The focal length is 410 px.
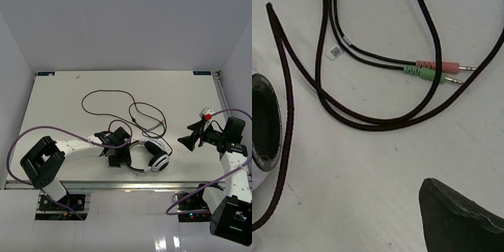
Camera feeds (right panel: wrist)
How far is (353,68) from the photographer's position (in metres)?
0.345

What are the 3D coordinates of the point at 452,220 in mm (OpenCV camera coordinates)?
(21, 27, 117)

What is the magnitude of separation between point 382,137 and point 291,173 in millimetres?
75

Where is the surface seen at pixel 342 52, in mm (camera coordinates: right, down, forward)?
(-31, -63, 352)

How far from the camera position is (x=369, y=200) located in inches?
11.78

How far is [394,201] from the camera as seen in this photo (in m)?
0.299

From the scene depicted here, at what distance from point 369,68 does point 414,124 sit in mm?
62

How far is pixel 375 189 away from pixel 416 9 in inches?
6.58

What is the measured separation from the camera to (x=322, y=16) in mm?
368

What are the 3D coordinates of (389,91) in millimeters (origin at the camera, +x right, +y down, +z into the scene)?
(8, -28, 336)

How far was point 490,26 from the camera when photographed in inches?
14.19

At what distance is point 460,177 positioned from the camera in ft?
1.004

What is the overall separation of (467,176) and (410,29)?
137 mm

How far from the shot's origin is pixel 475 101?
0.332 meters

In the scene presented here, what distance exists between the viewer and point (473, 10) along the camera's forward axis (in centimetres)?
36.7

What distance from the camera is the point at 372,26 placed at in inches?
14.27

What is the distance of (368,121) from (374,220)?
7.8cm

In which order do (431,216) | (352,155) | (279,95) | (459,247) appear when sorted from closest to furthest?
(459,247) → (431,216) → (352,155) → (279,95)

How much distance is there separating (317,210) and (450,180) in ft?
0.328

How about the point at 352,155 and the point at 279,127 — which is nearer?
the point at 279,127

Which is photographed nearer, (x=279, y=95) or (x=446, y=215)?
(x=446, y=215)

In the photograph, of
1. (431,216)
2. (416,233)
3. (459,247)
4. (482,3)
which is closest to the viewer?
(459,247)

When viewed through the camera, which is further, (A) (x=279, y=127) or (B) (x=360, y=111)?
(B) (x=360, y=111)
